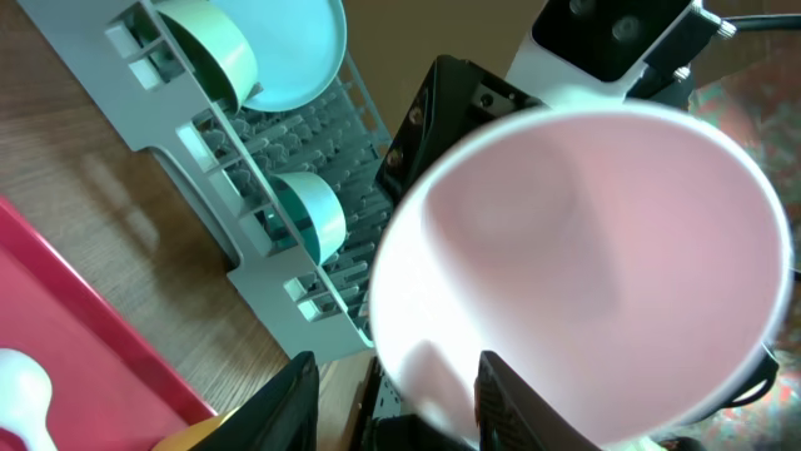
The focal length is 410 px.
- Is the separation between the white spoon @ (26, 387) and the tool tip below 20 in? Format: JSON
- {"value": true}
